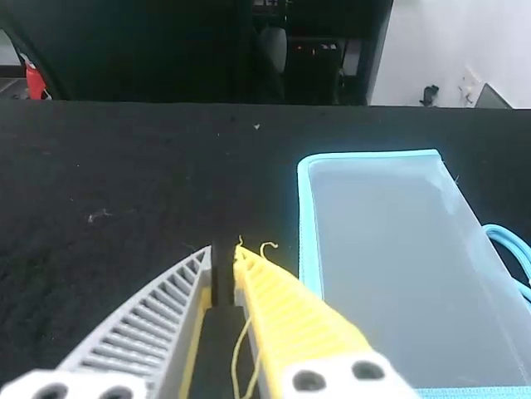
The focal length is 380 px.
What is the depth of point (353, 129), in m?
0.404
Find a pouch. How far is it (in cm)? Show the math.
Position in the image: (397, 258)
Edges: (299, 270), (505, 267)
Span in the image = √((505 − 299)² + (270 − 267)²) = 206 px
Real span ≈ 14.2 cm
Distance = focal length × real span ÷ span in the image = 380 × 14.2 ÷ 206 = 26.2 cm
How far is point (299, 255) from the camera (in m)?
0.274
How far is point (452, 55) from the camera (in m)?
1.545
